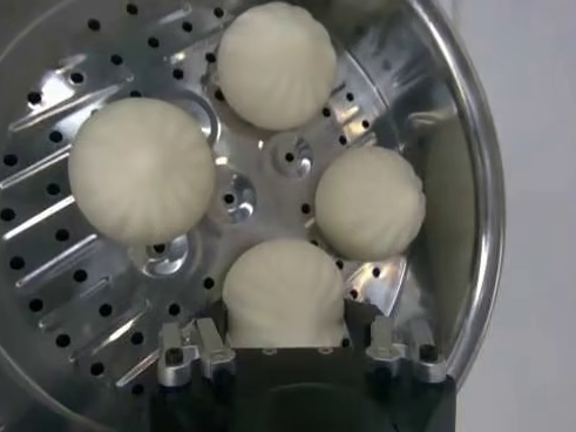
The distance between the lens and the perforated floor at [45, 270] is 195 millimetres.
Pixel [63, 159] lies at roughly 206 millimetres from the camera.
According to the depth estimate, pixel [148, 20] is 233 millimetres from the camera.
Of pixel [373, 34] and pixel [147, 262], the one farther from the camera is pixel [373, 34].
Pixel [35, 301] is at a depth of 195 millimetres.
